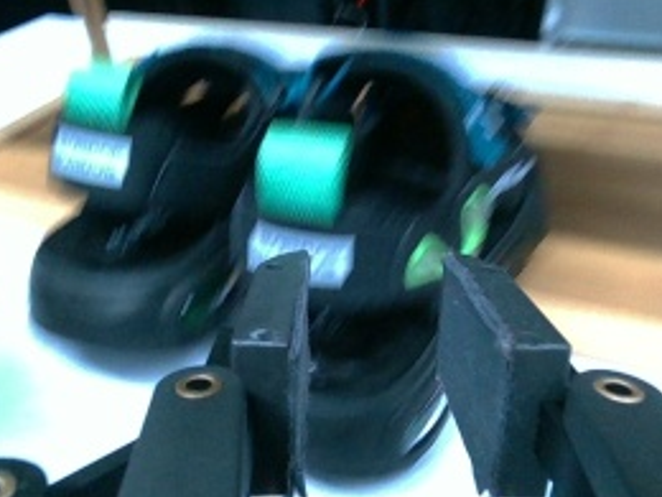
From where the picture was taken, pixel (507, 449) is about 0.073 metres away.
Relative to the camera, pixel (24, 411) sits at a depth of 0.195 metres.
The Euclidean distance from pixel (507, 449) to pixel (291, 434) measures 0.029 metres.
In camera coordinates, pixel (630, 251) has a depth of 0.241 metres.
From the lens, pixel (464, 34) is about 2.259 metres away.
